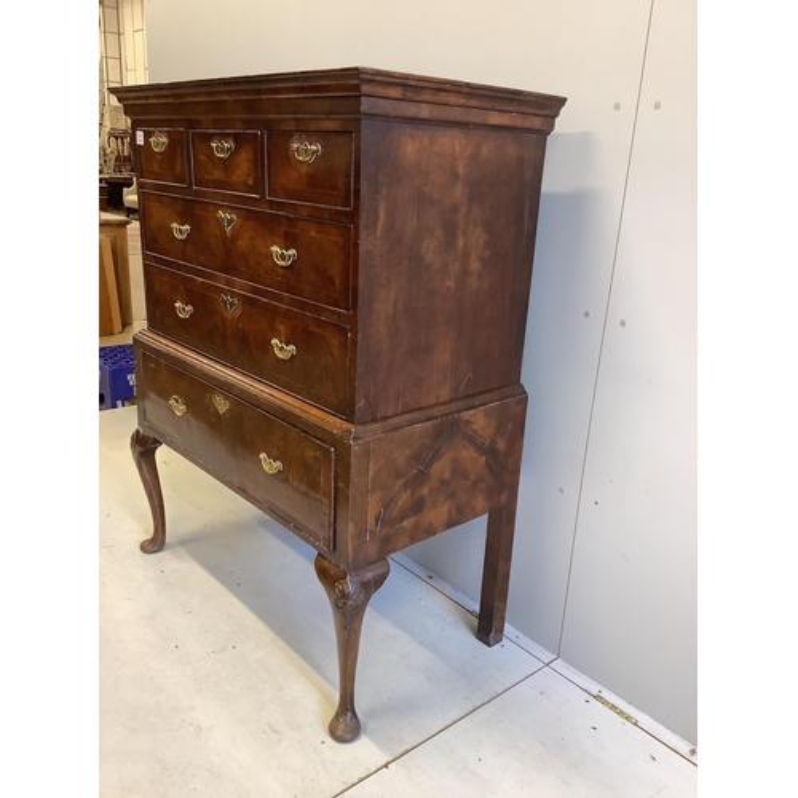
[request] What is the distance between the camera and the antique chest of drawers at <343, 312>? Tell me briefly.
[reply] 2.32 m from the camera.
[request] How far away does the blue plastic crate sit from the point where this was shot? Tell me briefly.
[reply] Approximately 4.43 m.
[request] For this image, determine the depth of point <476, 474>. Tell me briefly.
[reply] I'd say 2.65 m.
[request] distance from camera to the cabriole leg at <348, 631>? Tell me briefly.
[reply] Roughly 2.49 m.
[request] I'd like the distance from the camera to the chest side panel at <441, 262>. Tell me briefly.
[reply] It's roughly 2.40 m from the lens.
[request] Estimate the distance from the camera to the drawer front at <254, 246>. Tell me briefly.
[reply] It's roughly 2.51 m from the lens.
